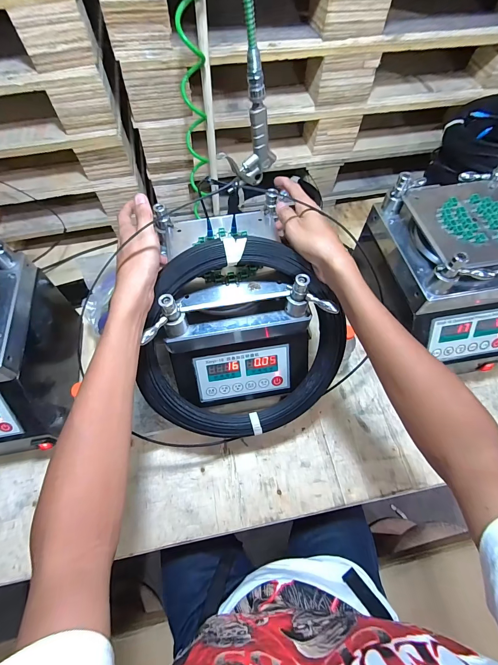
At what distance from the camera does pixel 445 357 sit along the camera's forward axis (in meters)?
0.54

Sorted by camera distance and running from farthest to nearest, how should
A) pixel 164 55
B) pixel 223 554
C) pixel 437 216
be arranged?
pixel 164 55, pixel 223 554, pixel 437 216

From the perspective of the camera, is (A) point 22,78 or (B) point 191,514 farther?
(A) point 22,78

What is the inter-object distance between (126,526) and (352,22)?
1076mm

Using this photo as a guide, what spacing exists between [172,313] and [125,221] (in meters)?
0.14

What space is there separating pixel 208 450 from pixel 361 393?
1.079 feet

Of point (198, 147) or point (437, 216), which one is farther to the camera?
point (198, 147)

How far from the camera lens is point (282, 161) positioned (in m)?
0.88

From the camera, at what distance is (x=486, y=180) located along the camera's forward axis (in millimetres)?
528

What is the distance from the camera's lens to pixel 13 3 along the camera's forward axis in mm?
534

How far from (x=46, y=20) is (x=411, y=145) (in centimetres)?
90.7

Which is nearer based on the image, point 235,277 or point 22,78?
point 235,277

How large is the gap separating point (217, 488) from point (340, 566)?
245mm

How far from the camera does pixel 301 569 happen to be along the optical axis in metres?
0.51

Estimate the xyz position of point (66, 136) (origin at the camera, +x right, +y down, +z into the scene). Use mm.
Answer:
(-440, -469, 725)

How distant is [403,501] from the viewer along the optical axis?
118.1 centimetres

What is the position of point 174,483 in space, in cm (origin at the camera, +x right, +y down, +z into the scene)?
(-13.6, 27.5, 54.2)

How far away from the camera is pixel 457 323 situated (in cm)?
51.1

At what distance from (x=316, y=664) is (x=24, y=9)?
1.02 meters

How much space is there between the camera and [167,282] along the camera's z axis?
38.6 cm

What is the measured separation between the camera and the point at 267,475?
553 mm

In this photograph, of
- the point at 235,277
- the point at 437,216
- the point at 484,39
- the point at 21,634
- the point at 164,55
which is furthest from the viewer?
the point at 484,39

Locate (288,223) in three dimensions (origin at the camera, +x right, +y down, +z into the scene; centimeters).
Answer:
(5.1, -14.0, 39.5)
